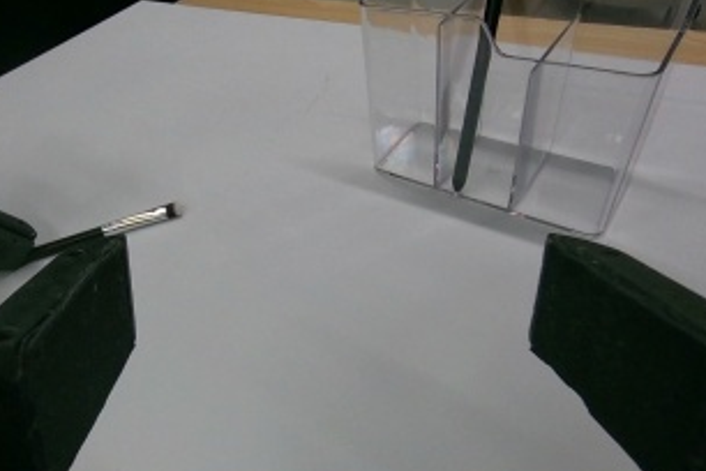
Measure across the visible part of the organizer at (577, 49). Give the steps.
Real size ≈ 12.5 cm
Edges: (371, 92), (657, 103)
Size in the image = √((657 − 371)² + (103 − 92)²) = 286 px
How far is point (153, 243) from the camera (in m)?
0.296
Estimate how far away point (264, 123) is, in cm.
37.0
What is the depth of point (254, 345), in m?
0.231
